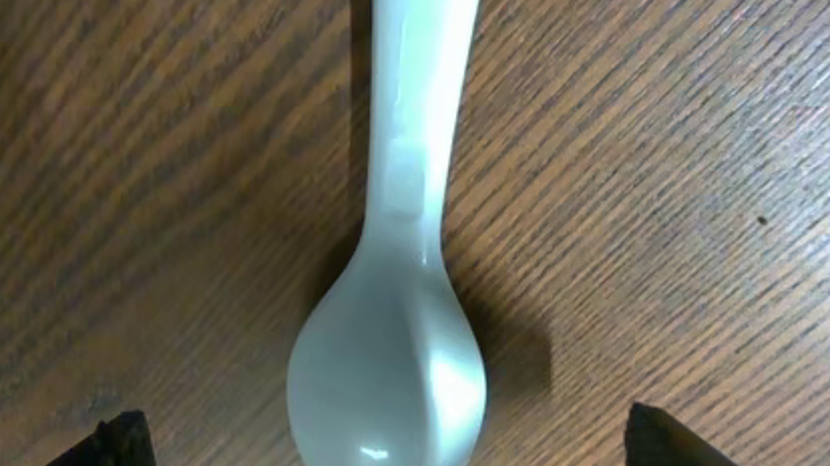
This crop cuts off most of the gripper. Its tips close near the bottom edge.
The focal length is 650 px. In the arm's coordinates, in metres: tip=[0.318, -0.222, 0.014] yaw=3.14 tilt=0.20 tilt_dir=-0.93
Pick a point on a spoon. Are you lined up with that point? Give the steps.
Spoon: at (384, 364)
Going straight down, the gripper lands at: (380, 401)
Offset right in the picture ≈ 0.000 m
Offset up in the picture ≈ 0.006 m
Picture right, in the arm's axes = (cos(yaw), sin(yaw)) = (cos(3.14), sin(3.14)) = (-1.000, 0.002)
Picture up, in the arm's axes = (-sin(yaw), cos(yaw)) = (-0.002, -1.000)
Move = offset right × picture right + offset up × picture up = 0.000 × (-1.000, 0.002) + 0.006 × (-0.002, -1.000) = (0.000, -0.006) m
Goal = tip + move = (0.318, -0.222) + (0.000, -0.006) = (0.318, -0.228) m
Distance to move = √(0.000² + (-0.006)²) = 0.006 m
Lined up (within 0.02 m)? 0.006 < 0.02, so yes
